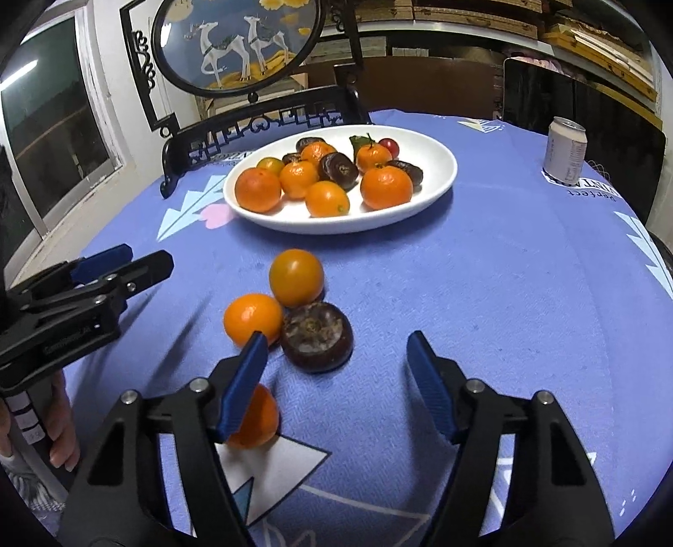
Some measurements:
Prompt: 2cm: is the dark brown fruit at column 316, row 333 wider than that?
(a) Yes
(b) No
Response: a

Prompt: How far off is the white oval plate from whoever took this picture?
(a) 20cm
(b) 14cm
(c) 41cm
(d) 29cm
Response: d

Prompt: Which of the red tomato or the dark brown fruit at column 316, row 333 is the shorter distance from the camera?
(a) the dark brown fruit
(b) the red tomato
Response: a

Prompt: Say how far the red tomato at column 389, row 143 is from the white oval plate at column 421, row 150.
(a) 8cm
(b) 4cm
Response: b

